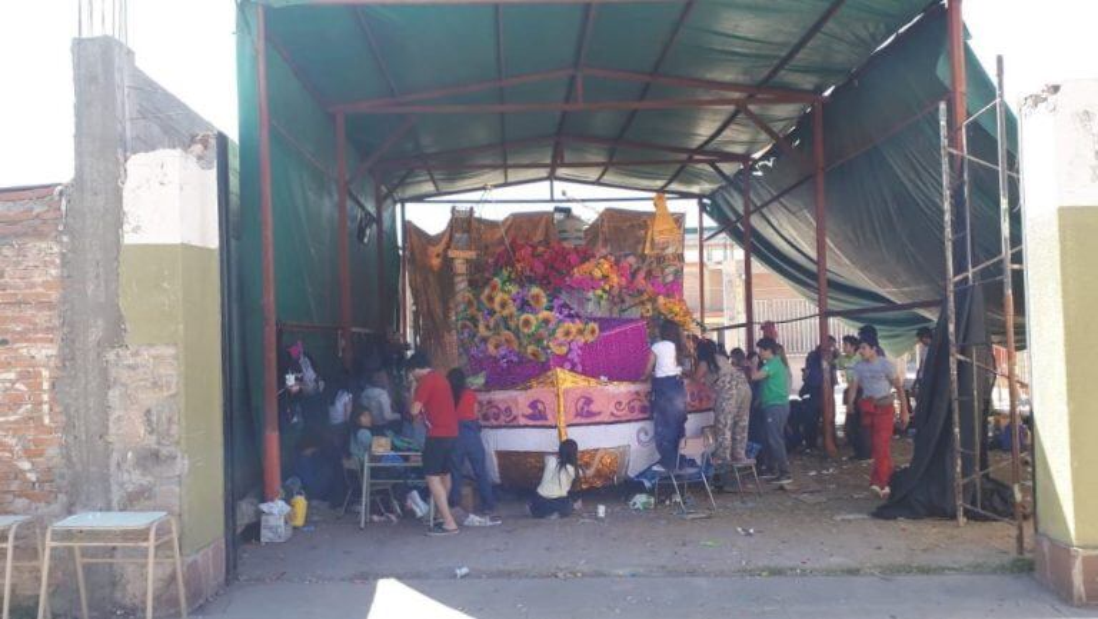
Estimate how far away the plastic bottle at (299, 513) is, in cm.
768.0
